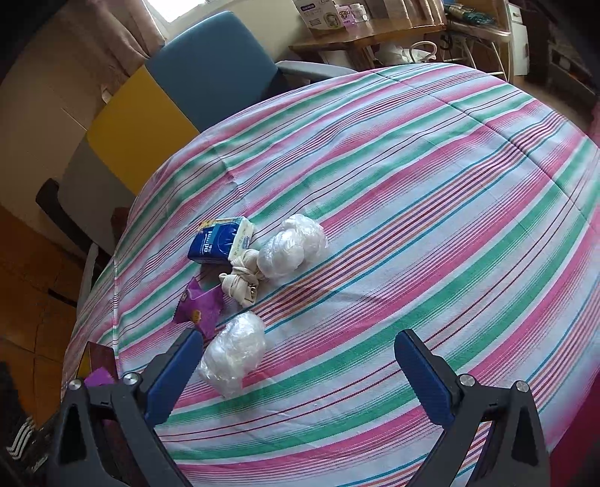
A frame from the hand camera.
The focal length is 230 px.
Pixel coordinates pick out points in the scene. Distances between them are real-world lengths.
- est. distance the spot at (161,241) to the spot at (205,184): 12.6 centimeters
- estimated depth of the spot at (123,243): 40.0 centimeters
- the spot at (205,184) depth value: 33.5 centimeters
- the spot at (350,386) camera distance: 14.8 centimeters
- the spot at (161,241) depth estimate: 34.6 centimeters
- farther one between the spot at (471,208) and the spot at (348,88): the spot at (348,88)
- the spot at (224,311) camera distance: 23.1 centimeters
